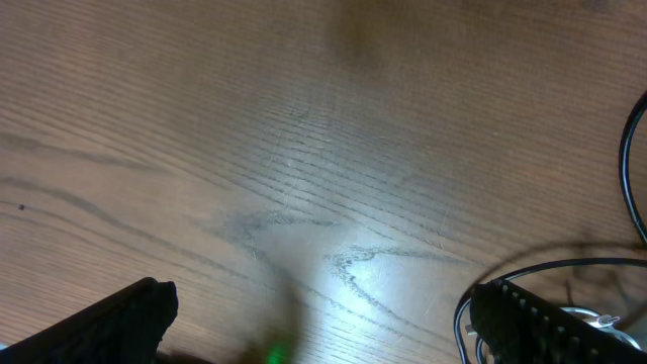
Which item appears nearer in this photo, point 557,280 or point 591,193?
point 591,193

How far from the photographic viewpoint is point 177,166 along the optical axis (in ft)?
0.86

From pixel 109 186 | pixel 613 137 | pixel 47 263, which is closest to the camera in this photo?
pixel 613 137

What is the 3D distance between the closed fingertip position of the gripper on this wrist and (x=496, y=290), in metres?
0.05

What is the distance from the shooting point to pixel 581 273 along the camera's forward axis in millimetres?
243

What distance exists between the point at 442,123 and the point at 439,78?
30 mm

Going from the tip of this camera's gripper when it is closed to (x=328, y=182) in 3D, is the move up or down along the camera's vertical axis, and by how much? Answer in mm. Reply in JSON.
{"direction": "up", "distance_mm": 34}

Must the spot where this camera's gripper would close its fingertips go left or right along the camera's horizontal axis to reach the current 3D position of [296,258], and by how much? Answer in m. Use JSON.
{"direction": "left", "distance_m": 0.023}

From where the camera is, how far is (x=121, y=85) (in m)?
0.25

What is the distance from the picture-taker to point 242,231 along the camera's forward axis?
0.897 feet

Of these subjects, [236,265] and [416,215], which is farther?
[236,265]

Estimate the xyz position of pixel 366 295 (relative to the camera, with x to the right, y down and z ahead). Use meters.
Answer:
(0.034, 0.096, 0.277)

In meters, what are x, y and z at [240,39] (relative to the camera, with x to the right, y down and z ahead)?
(-0.059, -0.098, 0.225)

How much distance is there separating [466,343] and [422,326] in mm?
41

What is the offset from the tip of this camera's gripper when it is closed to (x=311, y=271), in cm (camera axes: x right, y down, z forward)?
(-1.1, 4.1, 18.1)

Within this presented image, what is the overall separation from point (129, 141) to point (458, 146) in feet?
0.82

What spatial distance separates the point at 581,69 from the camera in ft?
0.66

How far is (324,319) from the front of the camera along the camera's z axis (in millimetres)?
291

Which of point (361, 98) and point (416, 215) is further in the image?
point (416, 215)

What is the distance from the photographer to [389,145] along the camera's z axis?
0.23 m

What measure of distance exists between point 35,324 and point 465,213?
1.459ft

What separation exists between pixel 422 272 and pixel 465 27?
179 millimetres

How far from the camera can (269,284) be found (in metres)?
0.29

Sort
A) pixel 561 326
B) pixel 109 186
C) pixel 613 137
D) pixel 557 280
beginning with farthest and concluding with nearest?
pixel 109 186 > pixel 557 280 > pixel 613 137 > pixel 561 326

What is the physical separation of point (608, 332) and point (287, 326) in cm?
26.0

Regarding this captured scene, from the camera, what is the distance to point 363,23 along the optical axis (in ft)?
0.69

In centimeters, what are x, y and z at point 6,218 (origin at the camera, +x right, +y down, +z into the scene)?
(-30.0, 3.4, 30.6)
